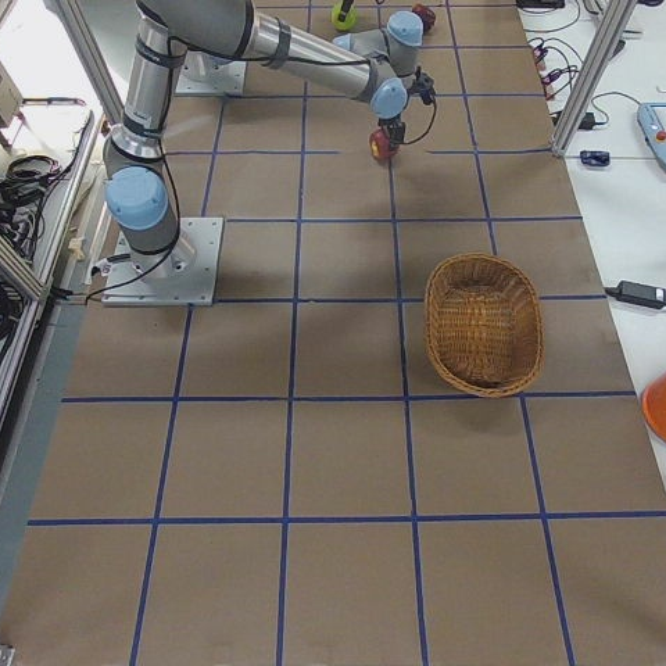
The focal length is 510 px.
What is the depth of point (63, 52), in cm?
124.8
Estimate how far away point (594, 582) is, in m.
0.891
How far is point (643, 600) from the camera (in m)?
0.875
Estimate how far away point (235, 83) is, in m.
1.558
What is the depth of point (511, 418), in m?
1.039
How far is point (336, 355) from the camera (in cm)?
111.3
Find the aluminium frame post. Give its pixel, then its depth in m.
(613, 28), 1.100 m
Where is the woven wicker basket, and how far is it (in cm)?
(484, 325), 112.4 cm
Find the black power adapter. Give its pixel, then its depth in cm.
(625, 290), 126.4 cm
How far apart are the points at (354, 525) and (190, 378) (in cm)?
45.3
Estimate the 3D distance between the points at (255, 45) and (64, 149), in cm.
196.1
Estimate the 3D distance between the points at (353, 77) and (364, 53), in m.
0.126
